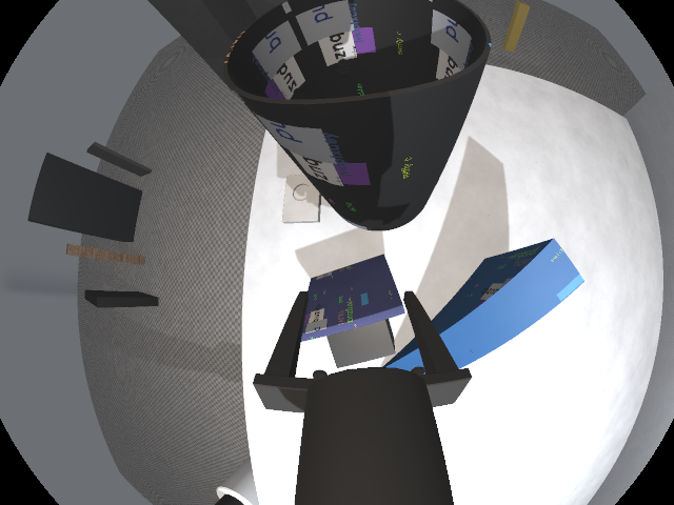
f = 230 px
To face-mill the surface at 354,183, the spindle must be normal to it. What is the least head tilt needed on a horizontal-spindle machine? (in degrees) 0 degrees
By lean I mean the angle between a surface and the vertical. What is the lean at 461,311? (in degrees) 1 degree
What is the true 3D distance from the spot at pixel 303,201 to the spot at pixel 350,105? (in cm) 21.1 cm
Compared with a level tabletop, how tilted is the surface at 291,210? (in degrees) 0 degrees
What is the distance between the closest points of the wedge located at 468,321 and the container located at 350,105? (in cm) 8.8 cm
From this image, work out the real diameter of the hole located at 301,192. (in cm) 2.3 cm
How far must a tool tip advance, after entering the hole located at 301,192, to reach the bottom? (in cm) 0.3 cm
